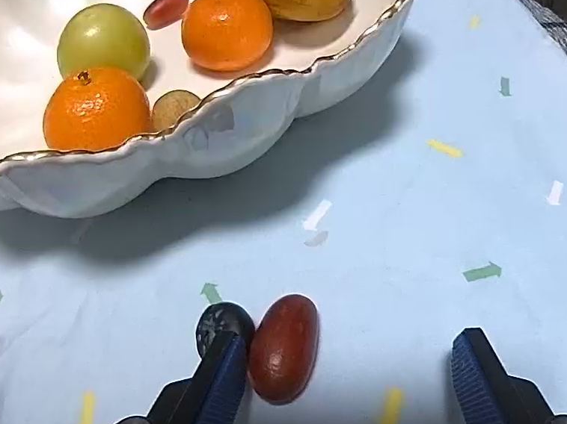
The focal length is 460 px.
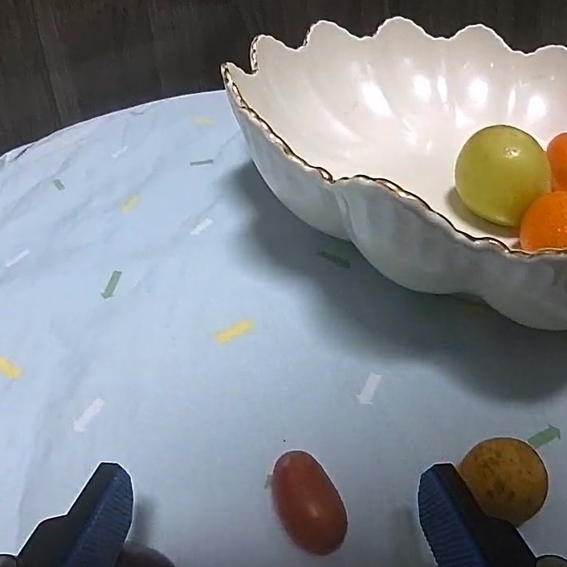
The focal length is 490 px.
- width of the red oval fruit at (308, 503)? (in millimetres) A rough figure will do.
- 18 millimetres
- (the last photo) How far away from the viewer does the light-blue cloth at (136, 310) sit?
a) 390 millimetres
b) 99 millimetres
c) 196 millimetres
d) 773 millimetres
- c)
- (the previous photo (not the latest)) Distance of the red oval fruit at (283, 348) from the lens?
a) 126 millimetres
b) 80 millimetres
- a)
